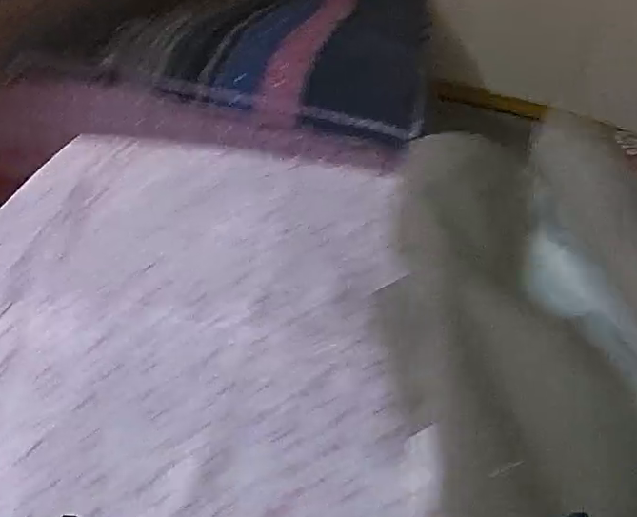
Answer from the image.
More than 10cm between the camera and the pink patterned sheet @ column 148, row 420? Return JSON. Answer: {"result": true}
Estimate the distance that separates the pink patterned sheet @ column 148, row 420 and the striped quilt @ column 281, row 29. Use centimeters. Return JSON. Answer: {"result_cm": 124.5}
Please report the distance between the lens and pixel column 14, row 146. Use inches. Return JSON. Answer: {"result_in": 50.4}
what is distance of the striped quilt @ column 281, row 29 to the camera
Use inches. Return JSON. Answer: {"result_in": 52.2}
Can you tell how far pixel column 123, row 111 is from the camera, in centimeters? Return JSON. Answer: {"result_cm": 120.4}
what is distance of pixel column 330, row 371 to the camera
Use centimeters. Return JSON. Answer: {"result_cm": 27.8}
